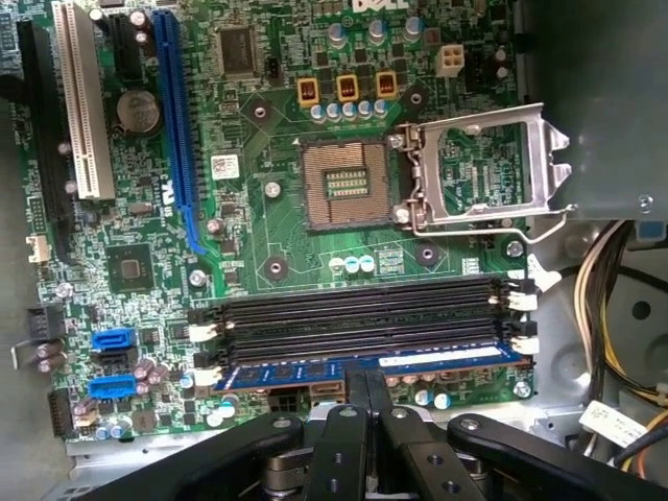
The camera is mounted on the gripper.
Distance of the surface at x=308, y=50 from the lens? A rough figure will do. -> about 19cm
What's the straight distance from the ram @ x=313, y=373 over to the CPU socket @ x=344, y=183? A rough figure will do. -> about 9cm
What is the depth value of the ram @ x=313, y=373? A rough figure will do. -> about 18cm
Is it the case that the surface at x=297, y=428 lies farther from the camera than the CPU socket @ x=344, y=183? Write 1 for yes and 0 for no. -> 0
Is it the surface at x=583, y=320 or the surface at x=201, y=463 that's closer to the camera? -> the surface at x=201, y=463
